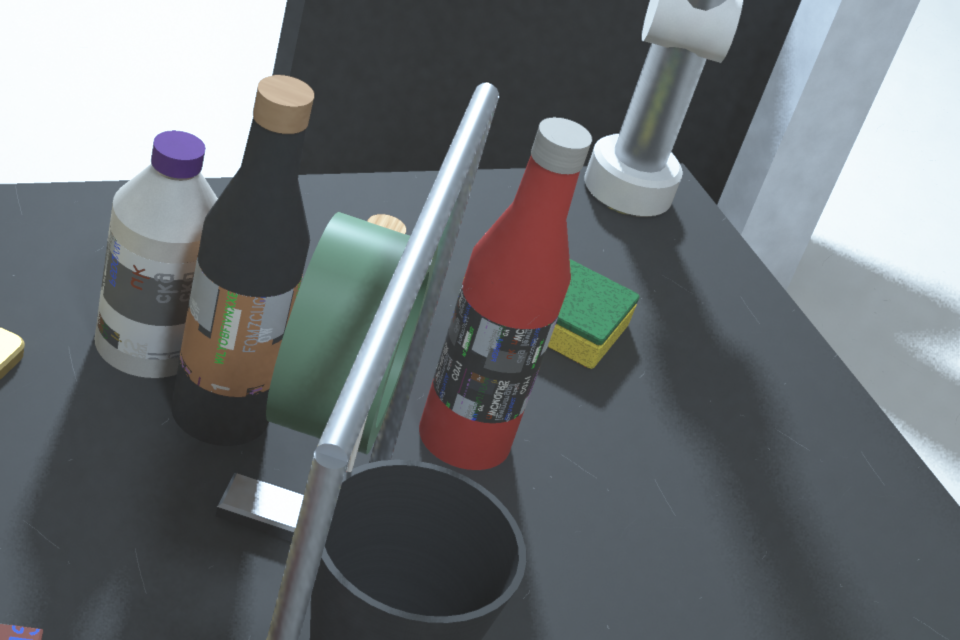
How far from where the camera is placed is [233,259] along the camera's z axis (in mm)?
880

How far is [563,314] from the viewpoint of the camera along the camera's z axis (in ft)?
3.620

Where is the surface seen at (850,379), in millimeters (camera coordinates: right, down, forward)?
(270, 43, 1177)

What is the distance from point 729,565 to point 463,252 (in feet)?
1.051

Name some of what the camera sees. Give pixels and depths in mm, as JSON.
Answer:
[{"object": "bottle", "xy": [506, 310], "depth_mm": 924}]

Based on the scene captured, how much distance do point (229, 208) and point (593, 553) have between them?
30.1 cm

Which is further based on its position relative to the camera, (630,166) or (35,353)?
(630,166)

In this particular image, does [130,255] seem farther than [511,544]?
Yes

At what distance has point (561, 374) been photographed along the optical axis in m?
1.097

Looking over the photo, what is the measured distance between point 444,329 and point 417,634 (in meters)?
0.512

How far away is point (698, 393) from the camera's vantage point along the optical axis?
1119 mm

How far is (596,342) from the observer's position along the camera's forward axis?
1.094m

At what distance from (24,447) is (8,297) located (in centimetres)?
13.5

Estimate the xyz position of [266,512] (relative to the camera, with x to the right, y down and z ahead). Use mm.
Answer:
(-121, 109, 914)

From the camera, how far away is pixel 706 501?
1033 millimetres

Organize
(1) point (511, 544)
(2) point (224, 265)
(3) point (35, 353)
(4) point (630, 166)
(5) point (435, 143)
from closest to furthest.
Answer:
1. (1) point (511, 544)
2. (2) point (224, 265)
3. (3) point (35, 353)
4. (4) point (630, 166)
5. (5) point (435, 143)

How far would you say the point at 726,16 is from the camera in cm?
117.7

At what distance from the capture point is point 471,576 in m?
0.668
